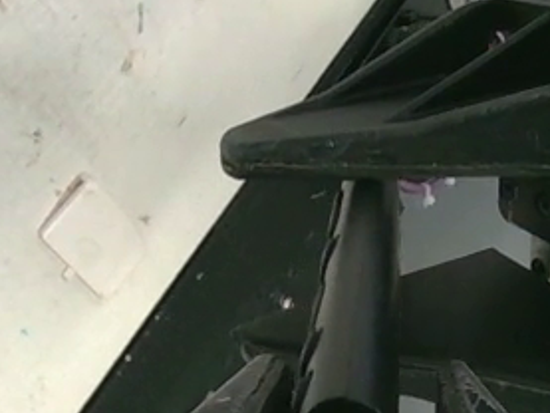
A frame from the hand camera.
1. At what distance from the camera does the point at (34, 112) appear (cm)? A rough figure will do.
I'd say 36 cm.
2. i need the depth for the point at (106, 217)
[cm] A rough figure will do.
39 cm or so.
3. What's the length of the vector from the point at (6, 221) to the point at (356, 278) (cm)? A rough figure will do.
I get 25 cm.
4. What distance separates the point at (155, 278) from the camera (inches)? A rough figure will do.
About 17 in from the camera.
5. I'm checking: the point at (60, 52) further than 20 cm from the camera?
yes
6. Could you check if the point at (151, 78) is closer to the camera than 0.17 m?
no
